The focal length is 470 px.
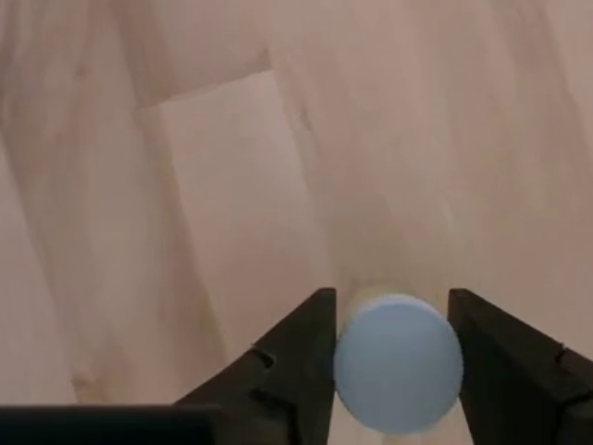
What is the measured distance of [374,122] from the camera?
0.505 ft

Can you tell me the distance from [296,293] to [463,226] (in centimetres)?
5.8

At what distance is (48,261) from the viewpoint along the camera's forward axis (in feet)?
0.542

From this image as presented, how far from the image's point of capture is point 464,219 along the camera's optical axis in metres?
0.150

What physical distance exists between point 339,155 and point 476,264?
57 millimetres

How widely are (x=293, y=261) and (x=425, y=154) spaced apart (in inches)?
2.18

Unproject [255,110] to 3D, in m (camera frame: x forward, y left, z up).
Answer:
(0.158, 0.013, 0.036)

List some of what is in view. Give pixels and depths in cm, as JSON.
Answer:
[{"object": "cap", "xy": [396, 364], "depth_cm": 9.4}]

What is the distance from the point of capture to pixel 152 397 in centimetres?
16.0

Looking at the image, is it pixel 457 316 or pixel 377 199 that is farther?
pixel 377 199

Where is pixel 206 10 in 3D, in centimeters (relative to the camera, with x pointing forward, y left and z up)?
(16.1, 2.9, 7.0)

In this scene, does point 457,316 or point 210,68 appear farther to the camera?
point 210,68

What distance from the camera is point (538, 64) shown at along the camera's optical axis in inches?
5.84

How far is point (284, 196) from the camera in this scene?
6.17 inches

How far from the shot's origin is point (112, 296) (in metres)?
0.162

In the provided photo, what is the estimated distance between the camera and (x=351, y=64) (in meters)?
0.155

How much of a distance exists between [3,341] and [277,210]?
99 millimetres
